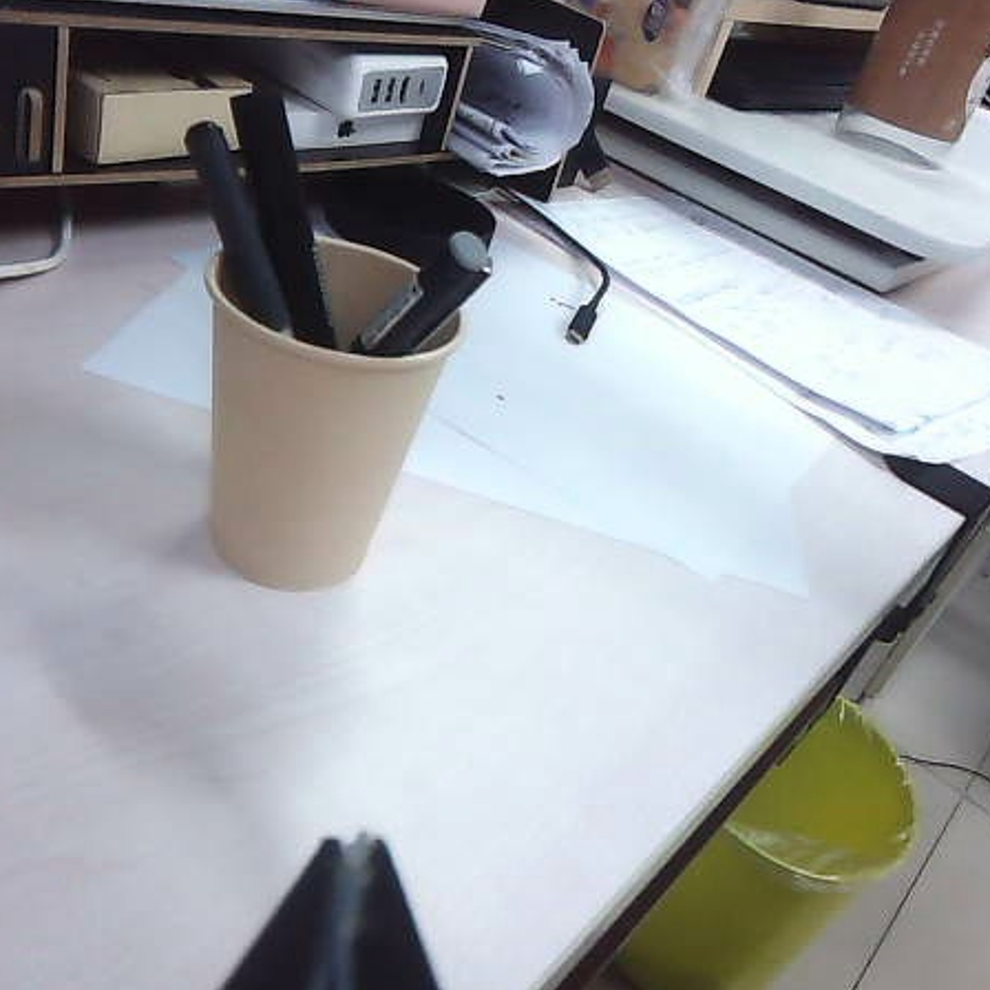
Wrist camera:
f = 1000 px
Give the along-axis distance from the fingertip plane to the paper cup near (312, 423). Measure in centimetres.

18.1 cm.

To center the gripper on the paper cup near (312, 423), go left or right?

Left.

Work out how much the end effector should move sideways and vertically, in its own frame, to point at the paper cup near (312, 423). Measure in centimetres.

Left: 3.2 cm, down: 4.2 cm.

